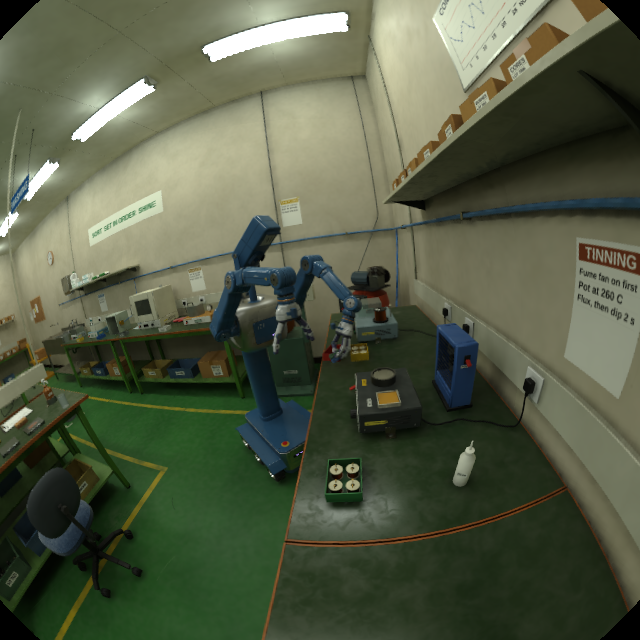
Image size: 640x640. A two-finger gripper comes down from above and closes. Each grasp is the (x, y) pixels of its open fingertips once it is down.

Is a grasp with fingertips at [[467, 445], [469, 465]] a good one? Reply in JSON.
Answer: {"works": true}

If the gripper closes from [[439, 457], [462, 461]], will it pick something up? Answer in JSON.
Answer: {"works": false, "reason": "misses"}

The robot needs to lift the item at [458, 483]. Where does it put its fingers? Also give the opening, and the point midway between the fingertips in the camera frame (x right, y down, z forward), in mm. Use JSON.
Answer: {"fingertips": [[457, 454], [478, 457]], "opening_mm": 52, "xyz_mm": [339, 312, 461]}

